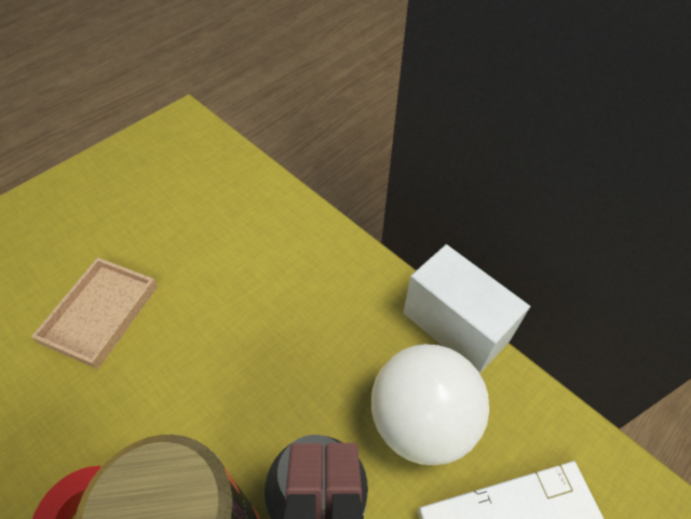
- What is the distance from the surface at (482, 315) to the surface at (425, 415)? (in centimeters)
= 7.8
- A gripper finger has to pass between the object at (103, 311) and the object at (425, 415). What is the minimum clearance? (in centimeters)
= 17.7
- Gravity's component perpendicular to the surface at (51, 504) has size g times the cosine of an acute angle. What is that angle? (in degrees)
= 0
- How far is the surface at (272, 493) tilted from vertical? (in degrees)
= 29
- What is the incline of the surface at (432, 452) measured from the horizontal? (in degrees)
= 70
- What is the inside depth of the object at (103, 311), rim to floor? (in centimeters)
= 0.8
